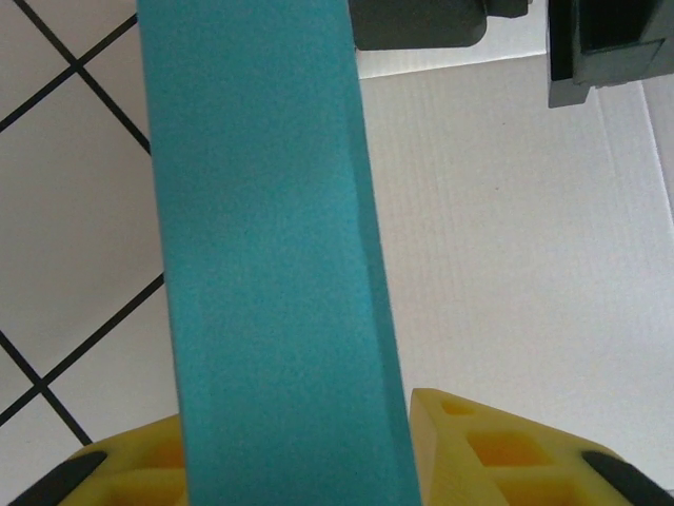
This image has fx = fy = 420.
[request] Is the camera more than 0.071 m away from the point at (112, 324)? True or false?
[reply] True
[request] How far from the camera would you say the point at (424, 105) is?
[reply] Roughly 0.186 m.
[request] I want to know how far the point at (605, 147) is from the camera.
[reply] Its depth is about 0.185 m.
[request] The point at (439, 140) is how far from the camera?
[reply] It's about 0.185 m away.
[request] Find the distance between the point at (44, 128) and the camera.
[reply] 0.184 m or so.
[request] How far away does the point at (16, 370) sit from the point where this was shot?
[reply] 0.175 m or so.
